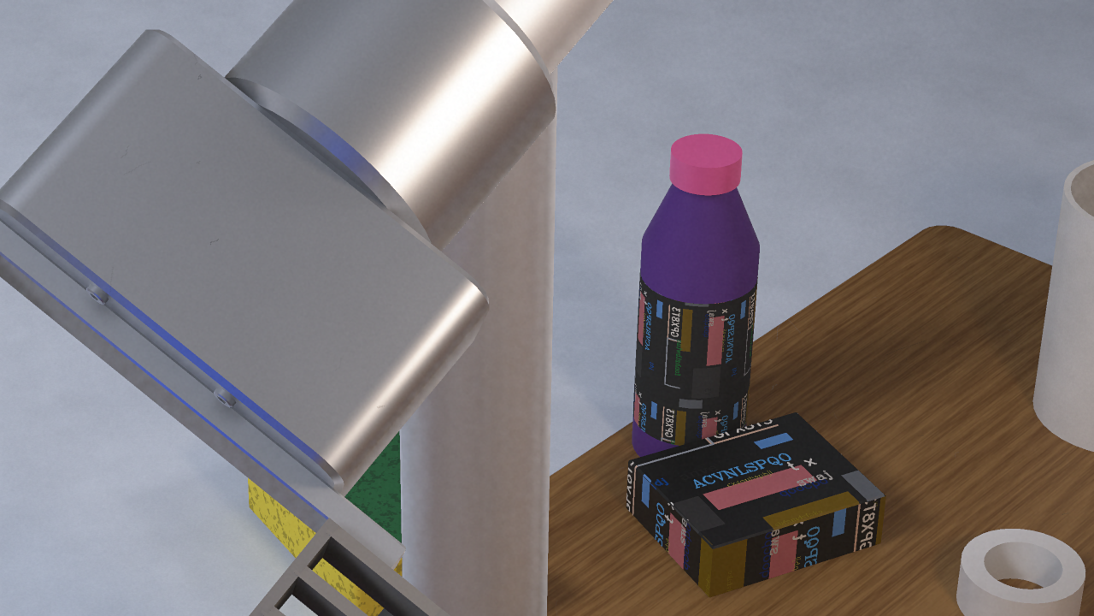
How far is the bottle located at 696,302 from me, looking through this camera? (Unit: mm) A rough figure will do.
Approx. 1126 mm.
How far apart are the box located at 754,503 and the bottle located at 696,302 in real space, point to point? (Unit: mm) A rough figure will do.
Approx. 88 mm.
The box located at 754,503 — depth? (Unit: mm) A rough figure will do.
Approx. 1110 mm.
